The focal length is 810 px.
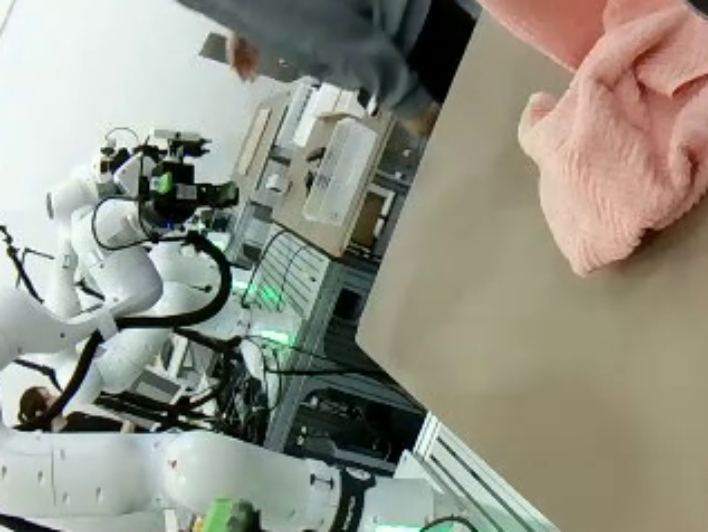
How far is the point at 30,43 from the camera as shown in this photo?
156.07 inches

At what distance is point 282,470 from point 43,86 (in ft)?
11.78

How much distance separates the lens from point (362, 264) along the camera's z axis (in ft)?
6.71

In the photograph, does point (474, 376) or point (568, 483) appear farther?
point (474, 376)

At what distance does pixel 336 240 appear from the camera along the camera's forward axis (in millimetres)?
2023

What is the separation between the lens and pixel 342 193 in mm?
2081

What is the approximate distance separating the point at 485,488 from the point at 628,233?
53.9 cm

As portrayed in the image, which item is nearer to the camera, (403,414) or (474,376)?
(474,376)

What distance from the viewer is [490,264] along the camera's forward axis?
3.031 ft

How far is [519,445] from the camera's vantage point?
29.18 inches

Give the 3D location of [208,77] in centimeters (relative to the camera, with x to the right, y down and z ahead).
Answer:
(-79.0, -100.7, 422.6)

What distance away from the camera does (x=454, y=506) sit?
1097 mm

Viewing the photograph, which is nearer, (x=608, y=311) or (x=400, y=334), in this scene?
(x=608, y=311)

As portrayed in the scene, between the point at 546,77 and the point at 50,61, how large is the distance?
12.093 feet

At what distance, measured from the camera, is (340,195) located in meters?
2.10

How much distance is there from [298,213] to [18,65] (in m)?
2.44

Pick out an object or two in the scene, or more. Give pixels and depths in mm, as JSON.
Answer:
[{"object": "towel", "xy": [633, 81], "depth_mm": 660}]

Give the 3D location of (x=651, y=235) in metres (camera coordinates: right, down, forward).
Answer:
(0.252, -0.027, 0.658)
